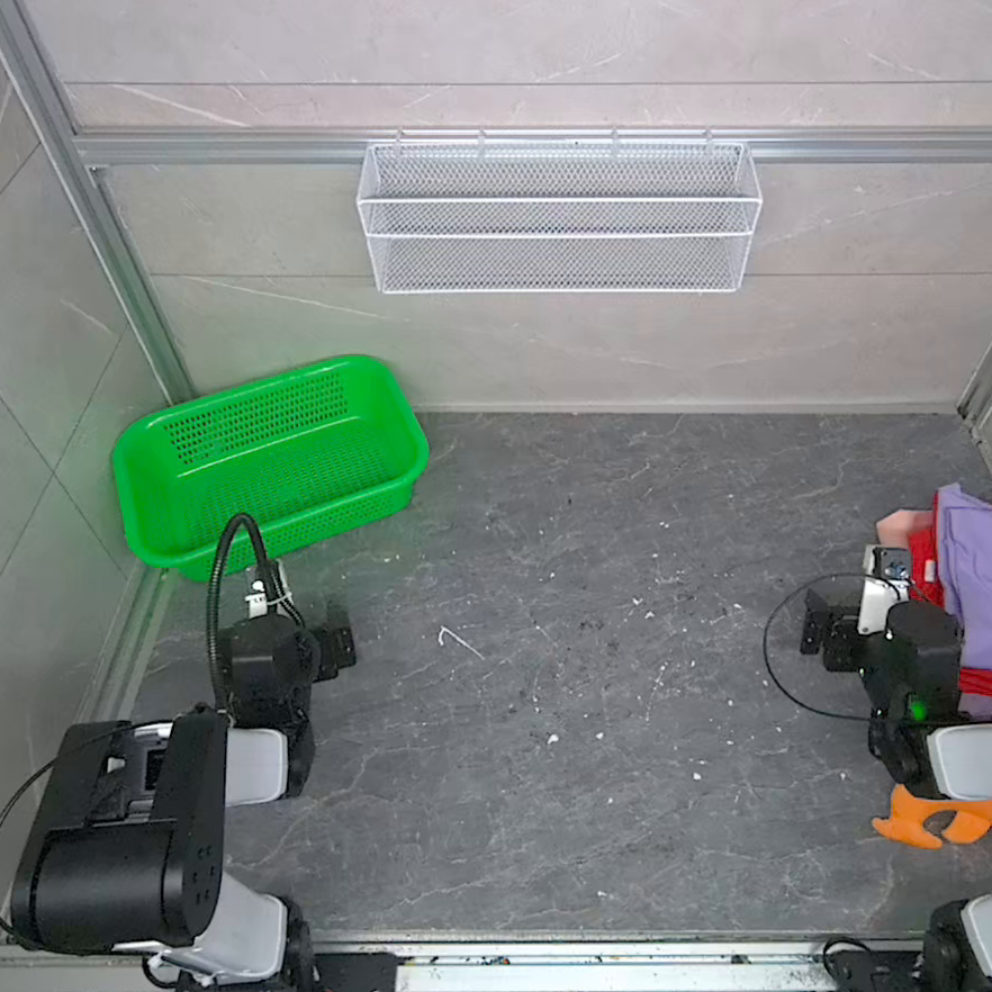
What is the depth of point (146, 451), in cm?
109.6
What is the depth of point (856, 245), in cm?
105.2
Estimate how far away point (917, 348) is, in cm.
118.1
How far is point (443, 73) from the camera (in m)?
0.888
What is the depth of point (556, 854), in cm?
83.4
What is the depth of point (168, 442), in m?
1.115
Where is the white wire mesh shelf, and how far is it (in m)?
(688, 237), 1.005 m
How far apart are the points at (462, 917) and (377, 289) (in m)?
0.678
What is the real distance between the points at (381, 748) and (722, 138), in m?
0.778
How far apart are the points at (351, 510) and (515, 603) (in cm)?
23.9
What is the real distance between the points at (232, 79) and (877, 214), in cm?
77.0
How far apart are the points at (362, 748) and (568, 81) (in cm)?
76.6
